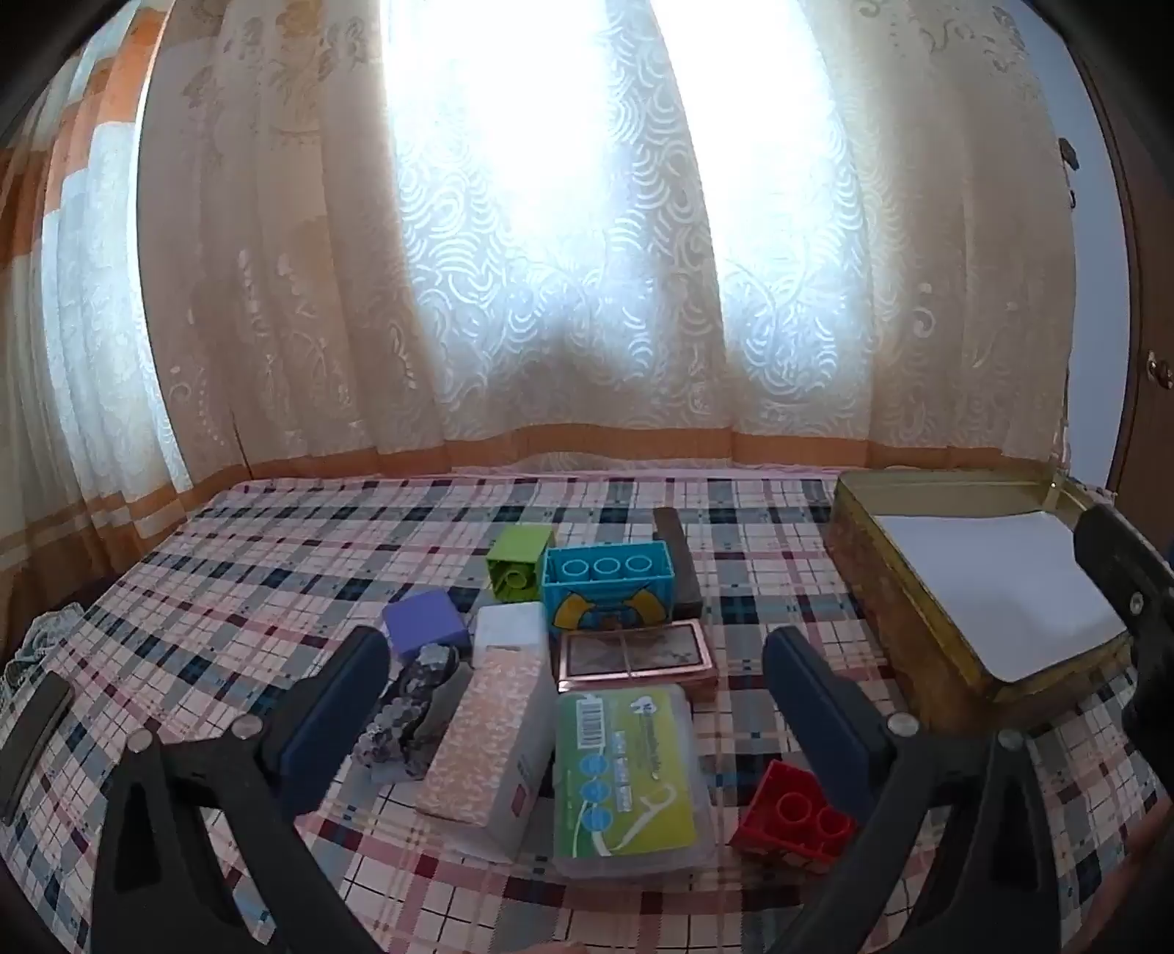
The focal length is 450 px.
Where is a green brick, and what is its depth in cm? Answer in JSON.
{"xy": [517, 561], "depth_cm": 25.0}
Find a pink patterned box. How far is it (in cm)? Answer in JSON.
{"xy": [489, 742], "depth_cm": 13.3}
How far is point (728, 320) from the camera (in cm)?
34.6
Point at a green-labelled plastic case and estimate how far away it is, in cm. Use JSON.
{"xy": [628, 778], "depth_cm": 13.2}
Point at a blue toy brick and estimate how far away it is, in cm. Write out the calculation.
Location: (608, 583)
Endpoints: (540, 590), (676, 582)
Size in pixels = √((676 - 540)² + (590 - 582)²) = 136 px
True size ≈ 6.5 cm
Distance = focal length · true size / size in pixels = 450 · 6.5 / 136 = 21.5 cm
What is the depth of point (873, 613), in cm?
20.4
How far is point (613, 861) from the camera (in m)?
0.106
